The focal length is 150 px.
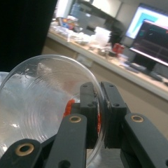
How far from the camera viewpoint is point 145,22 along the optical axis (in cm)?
153.7

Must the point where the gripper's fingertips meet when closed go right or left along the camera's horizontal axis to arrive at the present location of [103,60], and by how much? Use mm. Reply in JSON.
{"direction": "right", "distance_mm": 173}

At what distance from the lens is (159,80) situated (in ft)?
4.866

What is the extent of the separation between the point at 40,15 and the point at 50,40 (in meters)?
0.489

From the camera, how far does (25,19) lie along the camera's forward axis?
1076 mm

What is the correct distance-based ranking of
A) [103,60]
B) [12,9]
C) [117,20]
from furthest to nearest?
[117,20] > [103,60] > [12,9]

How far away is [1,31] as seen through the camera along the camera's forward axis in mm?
1013

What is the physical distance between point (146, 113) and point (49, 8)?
3.982 feet

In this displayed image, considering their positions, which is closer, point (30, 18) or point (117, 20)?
point (30, 18)

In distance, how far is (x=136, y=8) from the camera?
2821 millimetres

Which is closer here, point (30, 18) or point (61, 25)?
point (30, 18)

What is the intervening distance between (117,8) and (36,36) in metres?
2.324

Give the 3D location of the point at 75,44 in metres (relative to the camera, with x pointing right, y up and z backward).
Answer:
(-0.086, 0.390, -1.500)

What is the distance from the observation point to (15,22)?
105.7cm

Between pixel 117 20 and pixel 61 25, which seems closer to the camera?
pixel 61 25

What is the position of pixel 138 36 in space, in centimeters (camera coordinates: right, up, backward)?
(57.6, 50.2, -159.5)

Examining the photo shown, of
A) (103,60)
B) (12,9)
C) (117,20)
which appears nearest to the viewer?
(12,9)

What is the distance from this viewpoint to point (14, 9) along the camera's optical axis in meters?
1.017

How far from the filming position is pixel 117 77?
56.36 inches

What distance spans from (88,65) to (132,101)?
0.550 m

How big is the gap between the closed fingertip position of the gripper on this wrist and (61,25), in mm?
1791

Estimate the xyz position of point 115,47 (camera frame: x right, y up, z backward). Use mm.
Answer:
(351, 397, -1682)

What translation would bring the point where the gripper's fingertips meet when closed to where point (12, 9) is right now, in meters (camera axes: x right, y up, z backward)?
(-0.487, 0.505, -0.893)

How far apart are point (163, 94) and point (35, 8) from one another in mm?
1215

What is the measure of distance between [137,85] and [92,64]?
47.3 centimetres

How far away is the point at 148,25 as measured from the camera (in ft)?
5.042
